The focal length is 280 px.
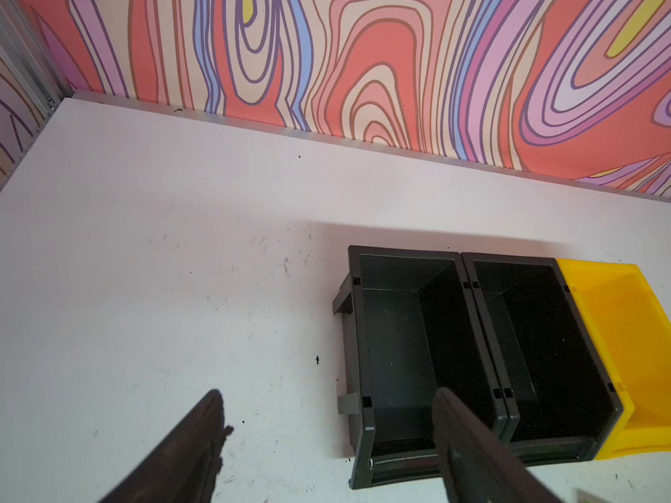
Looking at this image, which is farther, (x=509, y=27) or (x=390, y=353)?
(x=509, y=27)

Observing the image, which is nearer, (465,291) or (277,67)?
(465,291)

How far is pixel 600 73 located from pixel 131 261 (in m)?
0.66

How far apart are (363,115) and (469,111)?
0.17 meters

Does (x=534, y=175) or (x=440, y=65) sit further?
(x=534, y=175)

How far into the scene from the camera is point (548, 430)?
0.957ft

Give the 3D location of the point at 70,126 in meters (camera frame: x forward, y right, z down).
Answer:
(0.347, -0.336, -0.148)

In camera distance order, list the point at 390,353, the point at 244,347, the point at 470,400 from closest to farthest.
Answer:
the point at 470,400 → the point at 244,347 → the point at 390,353

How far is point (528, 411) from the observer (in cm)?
30.5

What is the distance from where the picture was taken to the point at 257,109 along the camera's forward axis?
0.43 m

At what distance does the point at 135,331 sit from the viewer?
0.871ft

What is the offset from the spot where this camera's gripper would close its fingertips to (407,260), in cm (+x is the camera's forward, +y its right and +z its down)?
(18.6, 7.4, -4.2)

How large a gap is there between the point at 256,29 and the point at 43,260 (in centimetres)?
34.0

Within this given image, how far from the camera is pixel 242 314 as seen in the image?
0.29 m

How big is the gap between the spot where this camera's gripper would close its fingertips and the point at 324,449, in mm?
202

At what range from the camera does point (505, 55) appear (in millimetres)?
387

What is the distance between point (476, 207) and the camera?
1.476ft

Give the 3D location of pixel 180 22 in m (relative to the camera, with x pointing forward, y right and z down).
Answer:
(0.340, -0.193, -0.265)

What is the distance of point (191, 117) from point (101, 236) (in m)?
0.21

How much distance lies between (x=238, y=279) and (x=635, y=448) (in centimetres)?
43.0

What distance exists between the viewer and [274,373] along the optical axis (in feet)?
0.91

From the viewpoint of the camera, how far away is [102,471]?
0.717 feet

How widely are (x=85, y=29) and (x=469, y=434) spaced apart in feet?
1.75

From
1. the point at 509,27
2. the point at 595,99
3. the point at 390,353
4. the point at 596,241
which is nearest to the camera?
the point at 390,353

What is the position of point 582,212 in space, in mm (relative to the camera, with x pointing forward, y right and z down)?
(506, 435, -65)

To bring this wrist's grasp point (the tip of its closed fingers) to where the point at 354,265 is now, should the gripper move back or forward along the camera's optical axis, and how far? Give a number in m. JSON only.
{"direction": "forward", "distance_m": 0.162}

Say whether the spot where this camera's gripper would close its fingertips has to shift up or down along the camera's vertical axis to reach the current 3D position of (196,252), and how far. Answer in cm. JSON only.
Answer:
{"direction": "up", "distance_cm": 4.8}
